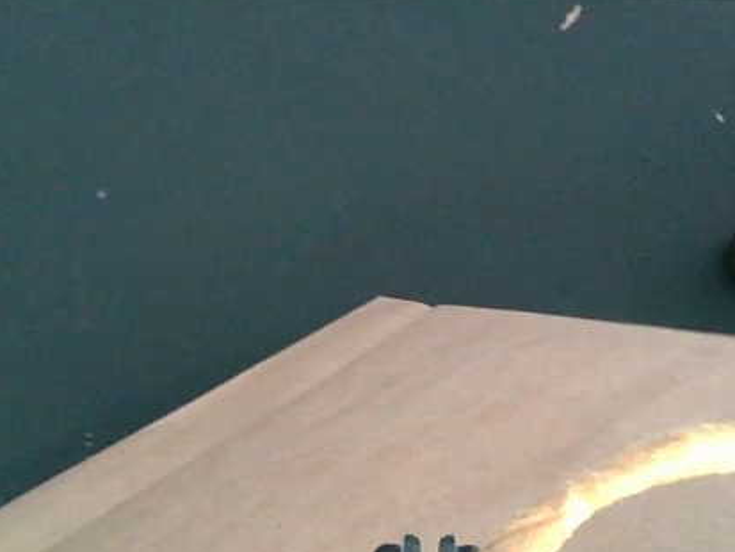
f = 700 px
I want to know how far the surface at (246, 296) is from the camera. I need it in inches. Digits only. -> 18.6
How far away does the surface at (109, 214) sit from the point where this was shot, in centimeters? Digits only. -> 48.6
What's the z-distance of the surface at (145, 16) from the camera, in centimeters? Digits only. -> 57.0
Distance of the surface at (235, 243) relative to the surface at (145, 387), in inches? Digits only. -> 4.5
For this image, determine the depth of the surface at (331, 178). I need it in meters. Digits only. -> 0.525
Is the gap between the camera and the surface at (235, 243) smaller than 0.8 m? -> yes
